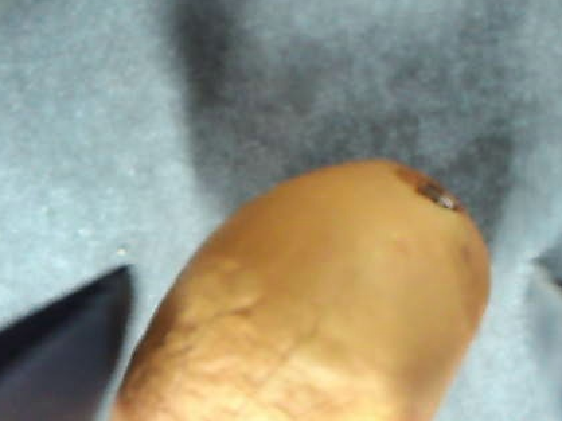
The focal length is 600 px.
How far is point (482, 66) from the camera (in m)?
0.126
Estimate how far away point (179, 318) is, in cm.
11.2
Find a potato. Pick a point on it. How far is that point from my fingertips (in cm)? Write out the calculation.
Where the fingertips would meet: pixel (347, 309), depth ≈ 12.3 cm
Potato: pixel (307, 314), depth ≈ 10.3 cm
Forward = object depth − fingertip depth = 10.3 − 12.3 = -2.0 cm
Right of the fingertips ≈ -0.7 cm
Down from the fingertips ≈ -0.4 cm
Distance = √(forward² + right² + down²) = √((-2.0)² + (-0.7)² + (-0.4)²) = 2.2 cm
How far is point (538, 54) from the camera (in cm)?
12.2
